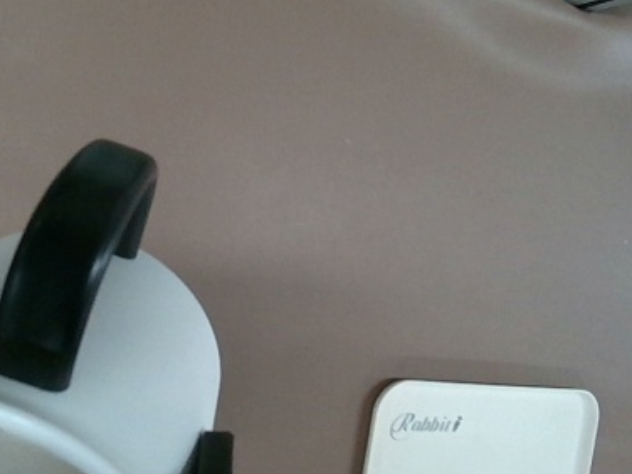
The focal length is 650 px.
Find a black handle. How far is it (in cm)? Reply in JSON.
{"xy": [89, 217], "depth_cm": 11.4}
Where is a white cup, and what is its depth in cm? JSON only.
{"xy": [148, 355], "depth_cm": 14.4}
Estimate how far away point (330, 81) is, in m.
0.578
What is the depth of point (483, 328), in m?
0.669
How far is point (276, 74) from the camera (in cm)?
55.8
